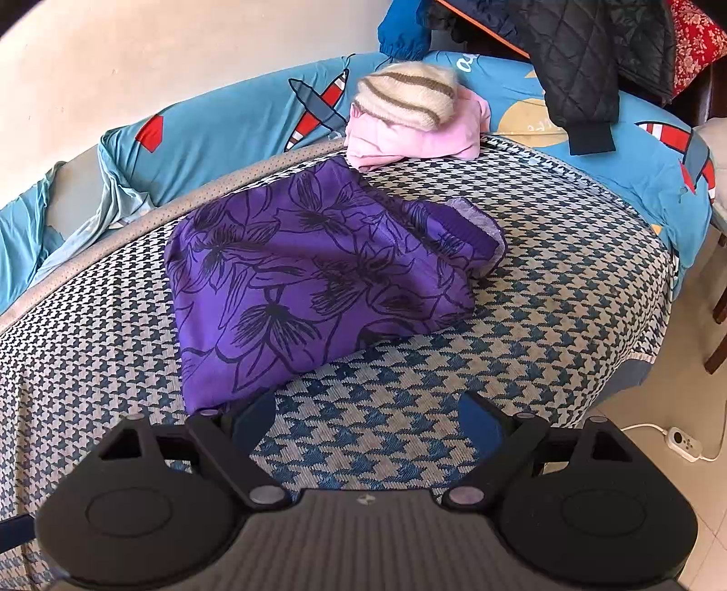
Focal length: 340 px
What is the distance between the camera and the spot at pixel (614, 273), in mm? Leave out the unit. 288
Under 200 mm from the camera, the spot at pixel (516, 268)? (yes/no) no
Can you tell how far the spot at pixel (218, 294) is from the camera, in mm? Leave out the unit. 261
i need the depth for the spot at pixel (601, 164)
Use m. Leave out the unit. 0.363
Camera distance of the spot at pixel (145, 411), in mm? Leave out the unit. 240
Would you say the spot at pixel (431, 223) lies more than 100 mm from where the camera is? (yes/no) yes
